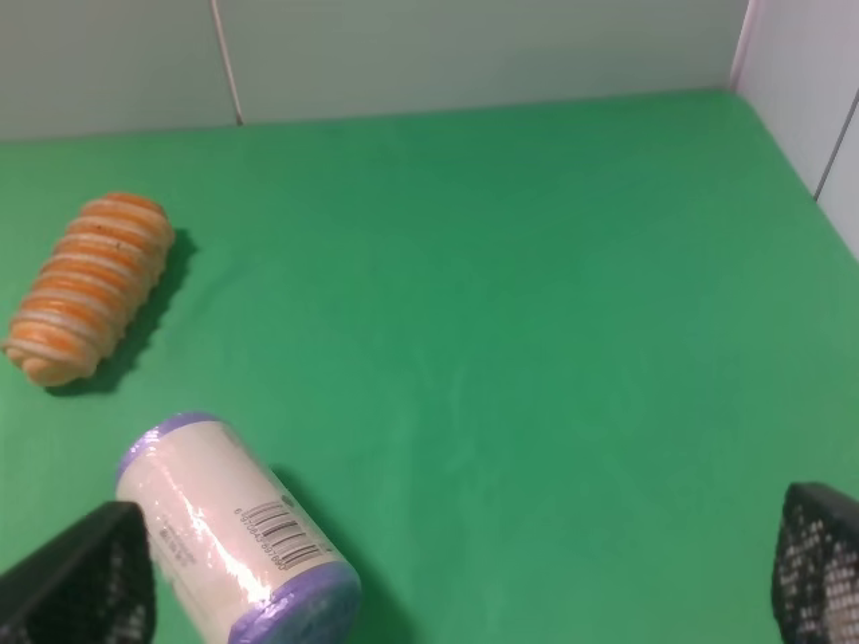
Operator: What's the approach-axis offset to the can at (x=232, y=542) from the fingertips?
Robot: 6.9 inches.
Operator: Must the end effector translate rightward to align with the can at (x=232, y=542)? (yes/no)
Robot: No.
